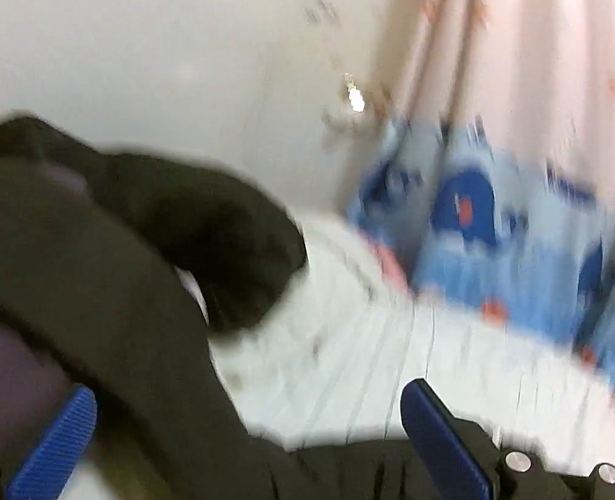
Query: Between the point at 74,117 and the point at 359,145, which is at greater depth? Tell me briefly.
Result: Probably the point at 359,145.
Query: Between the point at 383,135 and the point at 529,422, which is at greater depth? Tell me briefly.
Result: Probably the point at 383,135.
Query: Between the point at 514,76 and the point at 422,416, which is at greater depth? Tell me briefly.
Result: Probably the point at 514,76.
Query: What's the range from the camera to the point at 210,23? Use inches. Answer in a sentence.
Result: I'd estimate 30.4 inches.
